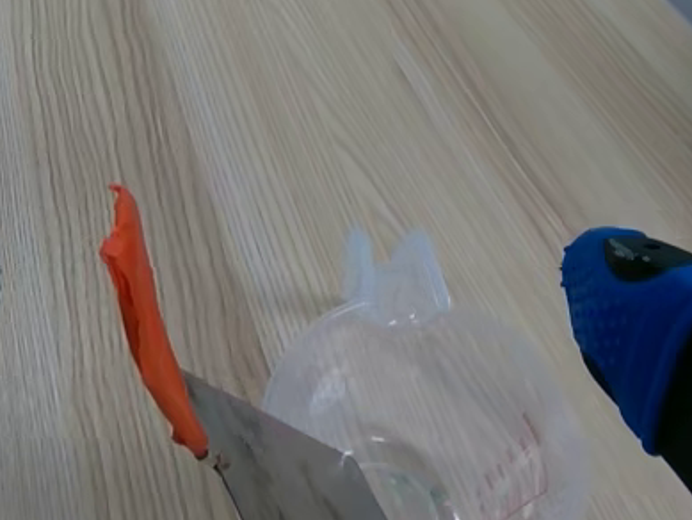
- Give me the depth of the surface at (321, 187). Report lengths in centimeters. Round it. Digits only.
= 37
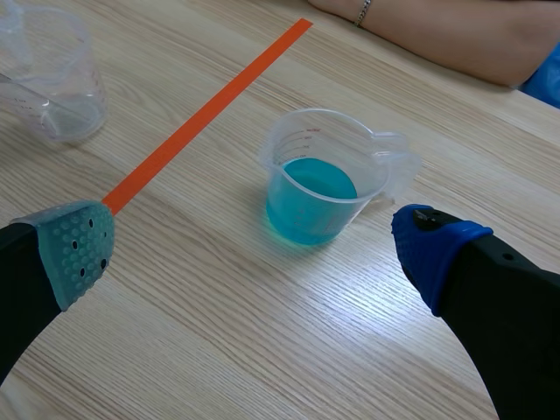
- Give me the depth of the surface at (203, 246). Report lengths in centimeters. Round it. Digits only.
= 30
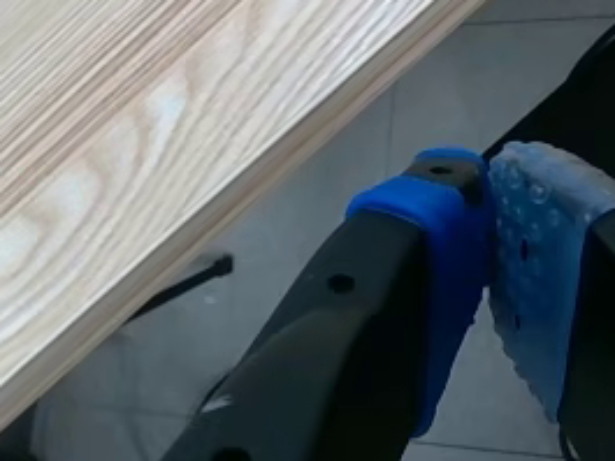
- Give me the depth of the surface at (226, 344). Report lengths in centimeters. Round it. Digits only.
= 105
